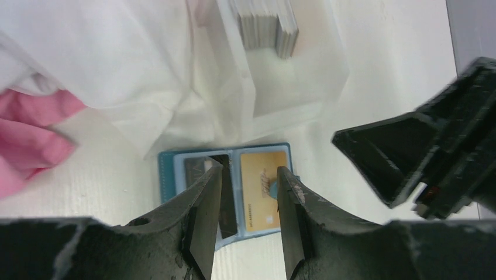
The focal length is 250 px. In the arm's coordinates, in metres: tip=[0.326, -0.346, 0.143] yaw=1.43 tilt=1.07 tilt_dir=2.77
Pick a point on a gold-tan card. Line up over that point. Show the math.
Gold-tan card: at (261, 163)
Going straight down, the gripper lands at: (203, 174)
Gap right in the picture ≈ 0.062 m
Gap up in the picture ≈ 0.012 m
Picture right, in the arm's axes = (cos(yaw), sin(yaw)) = (cos(1.43), sin(1.43)) = (0.140, 0.990)
Picture up, in the arm's axes = (-sin(yaw), cos(yaw)) = (-0.990, 0.140)
Move = gap right * picture right + gap up * picture up = 0.062 * (0.140, 0.990) + 0.012 * (-0.990, 0.140) = (-0.003, 0.063) m
Target = tip + move = (0.326, -0.346) + (-0.003, 0.063) = (0.323, -0.283) m
Length of the move = sqrt((-0.003)^2 + 0.063^2) = 0.063 m
Lined up already (within 0.02 m)? 0.063 >= 0.02, so no
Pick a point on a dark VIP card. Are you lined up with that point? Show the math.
Dark VIP card: at (197, 164)
Going straight down, the gripper lands at: (203, 174)
Gap right in the picture ≈ -0.011 m
Gap up in the picture ≈ 0.009 m
Picture right, in the arm's axes = (cos(yaw), sin(yaw)) = (cos(1.43), sin(1.43)) = (0.140, 0.990)
Picture up, in the arm's axes = (-sin(yaw), cos(yaw)) = (-0.990, 0.140)
Move = gap right * picture right + gap up * picture up = -0.011 * (0.140, 0.990) + 0.009 * (-0.990, 0.140) = (-0.010, -0.010) m
Target = tip + move = (0.326, -0.346) + (-0.010, -0.010) = (0.316, -0.356) m
Length of the move = sqrt((-0.010)^2 + (-0.010)^2) = 0.014 m
Lined up (within 0.02 m)? 0.014 < 0.02, so yes
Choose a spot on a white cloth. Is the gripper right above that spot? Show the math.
White cloth: at (104, 49)
Going straight down, the gripper lands at: (203, 174)
Gap right in the picture ≈ -0.090 m
Gap up in the picture ≈ 0.094 m
Picture right, in the arm's axes = (cos(yaw), sin(yaw)) = (cos(1.43), sin(1.43)) = (0.140, 0.990)
Picture up, in the arm's axes = (-sin(yaw), cos(yaw)) = (-0.990, 0.140)
Move = gap right * picture right + gap up * picture up = -0.090 * (0.140, 0.990) + 0.094 * (-0.990, 0.140) = (-0.106, -0.076) m
Target = tip + move = (0.326, -0.346) + (-0.106, -0.076) = (0.220, -0.422) m
Length of the move = sqrt((-0.106)^2 + (-0.076)^2) = 0.130 m
Lined up (within 0.02 m)? 0.130 >= 0.02, so no
